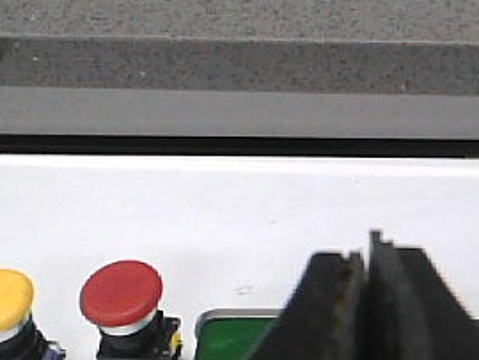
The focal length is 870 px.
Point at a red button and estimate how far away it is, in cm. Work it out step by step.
Location: (121, 291)
Edges: (80, 294), (160, 294)
Apparent size = 160 − 80 = 80 px
Real size ≈ 3.8 cm
Distance = focal length × real size ÷ apparent size = 870 × 3.8 ÷ 80 = 41.3 cm
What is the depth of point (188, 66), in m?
0.555
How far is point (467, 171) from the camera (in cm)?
58.3
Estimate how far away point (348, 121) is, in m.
0.586
